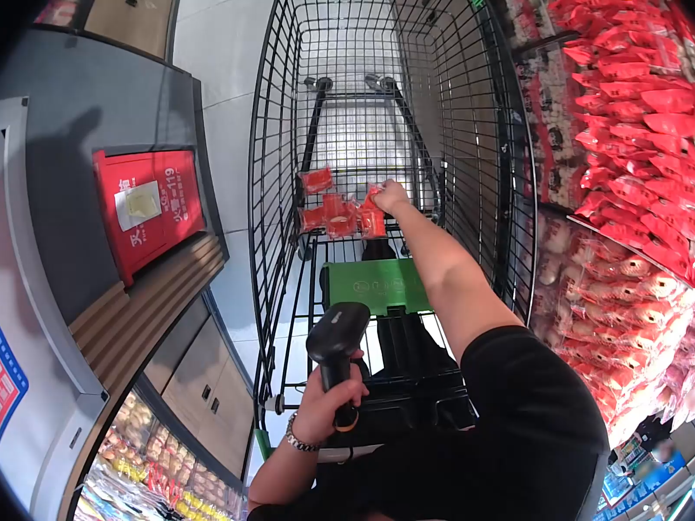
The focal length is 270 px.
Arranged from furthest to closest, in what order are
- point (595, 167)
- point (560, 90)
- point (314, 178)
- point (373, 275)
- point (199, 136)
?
point (199, 136) → point (314, 178) → point (373, 275) → point (560, 90) → point (595, 167)

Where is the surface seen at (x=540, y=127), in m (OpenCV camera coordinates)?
(0.326, -0.233, 0.327)

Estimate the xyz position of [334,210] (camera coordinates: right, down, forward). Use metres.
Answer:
(-0.035, -0.129, 0.680)

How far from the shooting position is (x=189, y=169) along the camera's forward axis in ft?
2.773

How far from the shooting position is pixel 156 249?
0.662m

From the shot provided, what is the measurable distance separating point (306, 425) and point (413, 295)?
33.7 centimetres

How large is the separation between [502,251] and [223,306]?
4.019 feet

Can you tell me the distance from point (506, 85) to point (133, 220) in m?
0.918

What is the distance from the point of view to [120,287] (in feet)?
1.456

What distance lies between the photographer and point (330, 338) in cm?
29.9

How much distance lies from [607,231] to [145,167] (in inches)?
40.53

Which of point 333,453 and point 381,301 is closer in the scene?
point 333,453

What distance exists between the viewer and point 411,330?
48.0 cm

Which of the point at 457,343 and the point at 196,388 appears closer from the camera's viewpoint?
the point at 457,343

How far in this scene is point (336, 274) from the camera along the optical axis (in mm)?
577

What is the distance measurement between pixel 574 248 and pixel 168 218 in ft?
3.441

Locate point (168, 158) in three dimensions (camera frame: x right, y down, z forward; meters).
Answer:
(-0.606, -0.349, 0.706)

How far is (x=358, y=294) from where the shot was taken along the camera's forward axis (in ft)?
1.765

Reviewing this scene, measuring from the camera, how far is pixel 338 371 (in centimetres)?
30.4

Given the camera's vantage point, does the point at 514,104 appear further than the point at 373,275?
No

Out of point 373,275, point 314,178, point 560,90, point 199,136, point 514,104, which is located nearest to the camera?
point 560,90

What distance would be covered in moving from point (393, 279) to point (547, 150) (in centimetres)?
40.4

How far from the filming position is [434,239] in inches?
16.80
